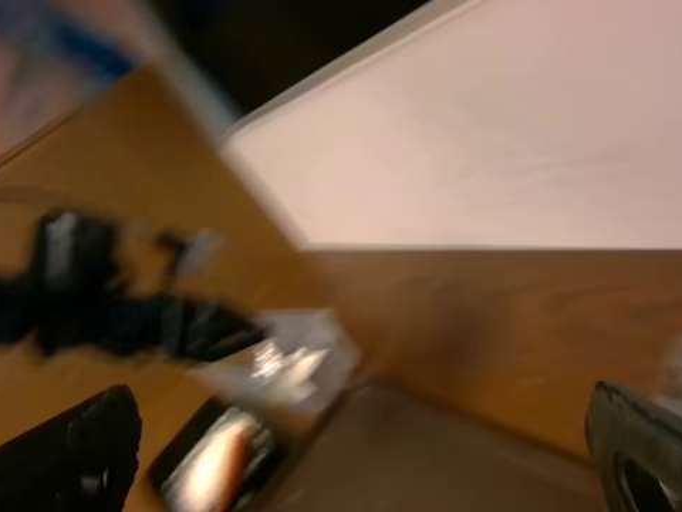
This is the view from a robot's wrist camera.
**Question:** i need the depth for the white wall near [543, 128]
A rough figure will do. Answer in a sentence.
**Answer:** The white wall near [543, 128] is at a depth of 54 centimeters.

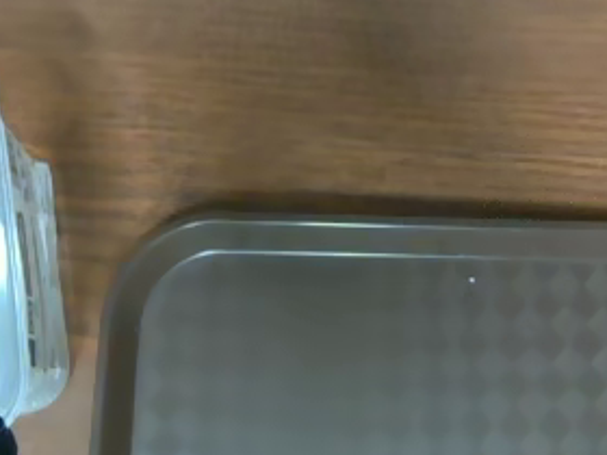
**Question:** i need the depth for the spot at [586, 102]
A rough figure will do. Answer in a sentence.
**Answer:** The spot at [586, 102] is at a depth of 34 centimeters.

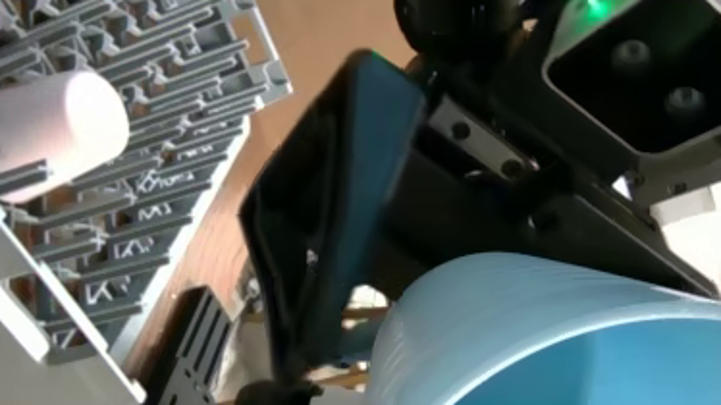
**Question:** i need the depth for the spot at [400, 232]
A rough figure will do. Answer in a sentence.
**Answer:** The spot at [400, 232] is at a depth of 19 centimeters.

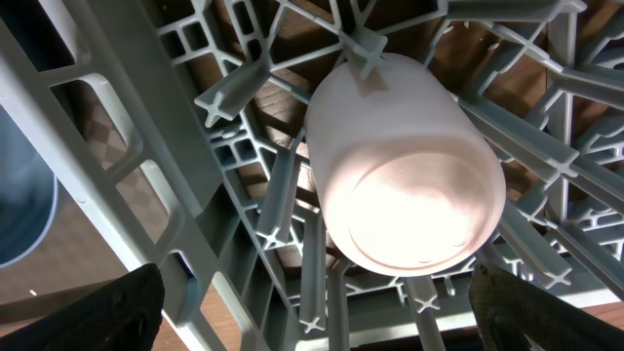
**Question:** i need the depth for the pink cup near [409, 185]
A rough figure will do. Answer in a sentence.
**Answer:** The pink cup near [409, 185] is at a depth of 9 centimeters.

